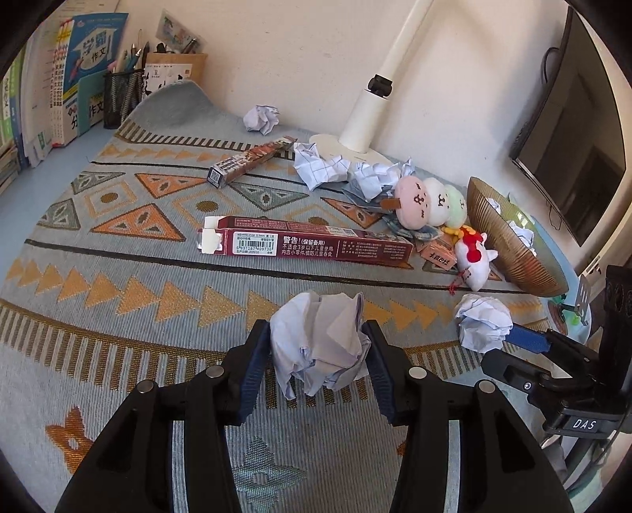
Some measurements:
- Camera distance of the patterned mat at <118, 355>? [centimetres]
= 9.1
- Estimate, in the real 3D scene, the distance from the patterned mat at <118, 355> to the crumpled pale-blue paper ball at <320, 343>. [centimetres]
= 10.7
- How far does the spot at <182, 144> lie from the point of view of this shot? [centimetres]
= 24.6
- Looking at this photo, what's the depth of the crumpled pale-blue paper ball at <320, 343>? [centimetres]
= 8.9
